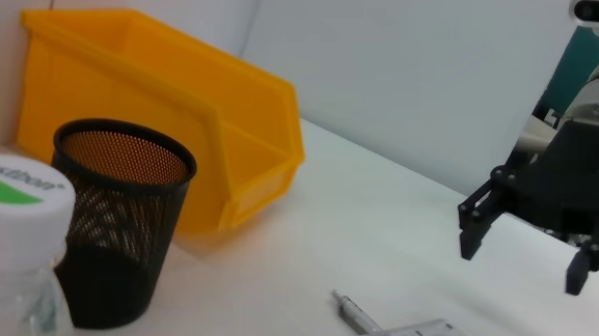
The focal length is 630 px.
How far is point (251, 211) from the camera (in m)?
0.514
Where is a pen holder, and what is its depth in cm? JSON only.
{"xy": [106, 291], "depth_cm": 37.2}
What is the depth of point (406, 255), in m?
0.619
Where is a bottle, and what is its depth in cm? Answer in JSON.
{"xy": [30, 196], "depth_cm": 16.1}
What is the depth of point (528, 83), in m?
0.802
